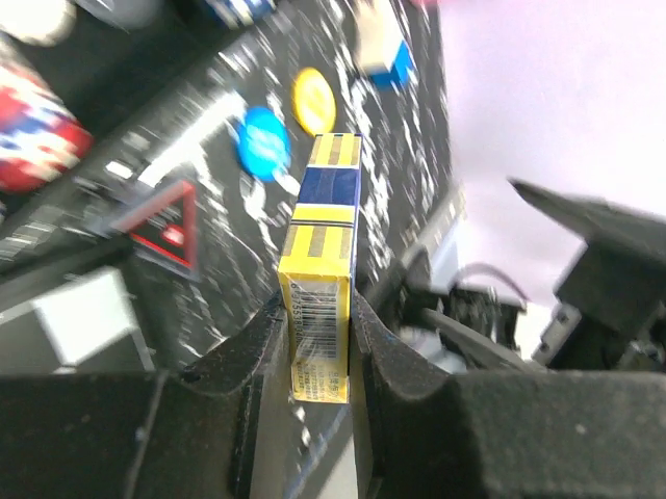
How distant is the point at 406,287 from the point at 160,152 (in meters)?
0.40

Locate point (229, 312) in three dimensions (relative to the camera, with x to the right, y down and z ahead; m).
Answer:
(-0.071, 0.044, 0.302)

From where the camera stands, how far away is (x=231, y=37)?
8.70 inches

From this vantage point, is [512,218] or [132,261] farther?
[512,218]

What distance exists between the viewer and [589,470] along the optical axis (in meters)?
0.03

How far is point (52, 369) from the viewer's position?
0.18 meters

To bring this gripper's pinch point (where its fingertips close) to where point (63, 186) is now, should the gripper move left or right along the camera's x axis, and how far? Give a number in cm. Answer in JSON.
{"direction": "left", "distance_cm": 10.3}

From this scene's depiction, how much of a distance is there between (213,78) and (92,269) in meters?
0.15

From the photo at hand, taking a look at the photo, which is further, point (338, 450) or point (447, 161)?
point (447, 161)

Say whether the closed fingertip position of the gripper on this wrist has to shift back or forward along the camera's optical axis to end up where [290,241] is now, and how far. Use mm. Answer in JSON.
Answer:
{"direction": "back", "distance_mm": 25}

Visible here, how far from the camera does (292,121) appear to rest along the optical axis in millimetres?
334

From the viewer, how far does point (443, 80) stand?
23.82 inches

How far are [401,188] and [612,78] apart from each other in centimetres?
31.6

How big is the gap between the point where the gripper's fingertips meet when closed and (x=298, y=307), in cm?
2.8

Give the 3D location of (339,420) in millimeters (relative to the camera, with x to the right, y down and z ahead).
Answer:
(16, 192, 465)

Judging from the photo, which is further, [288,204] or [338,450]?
[338,450]

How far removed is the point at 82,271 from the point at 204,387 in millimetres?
155

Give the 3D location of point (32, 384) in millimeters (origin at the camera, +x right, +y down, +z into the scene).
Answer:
(-24, 11, 33)

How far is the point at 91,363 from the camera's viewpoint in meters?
0.20

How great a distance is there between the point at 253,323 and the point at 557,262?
75.5cm

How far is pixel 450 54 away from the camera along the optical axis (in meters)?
0.60

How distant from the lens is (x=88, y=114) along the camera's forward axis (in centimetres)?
17.5

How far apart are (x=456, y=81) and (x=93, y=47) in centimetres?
55.1

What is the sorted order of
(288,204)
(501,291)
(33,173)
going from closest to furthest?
(33,173)
(288,204)
(501,291)

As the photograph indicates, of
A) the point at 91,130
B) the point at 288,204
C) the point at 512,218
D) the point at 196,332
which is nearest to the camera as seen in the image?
the point at 91,130

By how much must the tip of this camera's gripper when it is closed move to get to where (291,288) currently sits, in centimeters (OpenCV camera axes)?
(-0.8, -0.8, -3.2)

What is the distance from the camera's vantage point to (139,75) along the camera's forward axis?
193 millimetres
